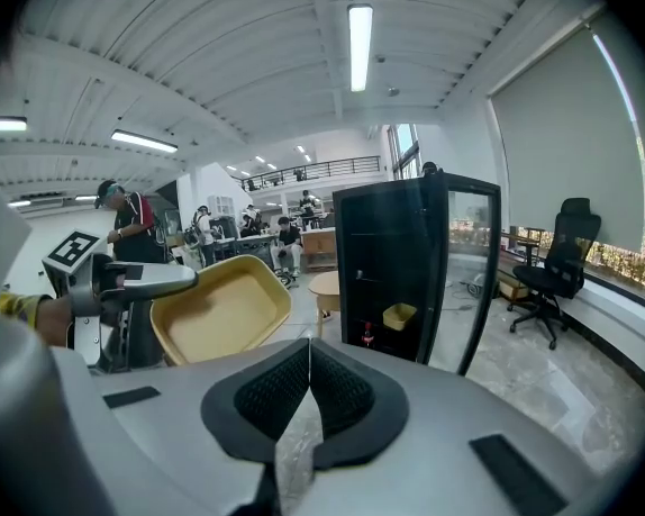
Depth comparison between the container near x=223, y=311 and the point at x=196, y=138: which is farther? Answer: The point at x=196, y=138, it's more distant.
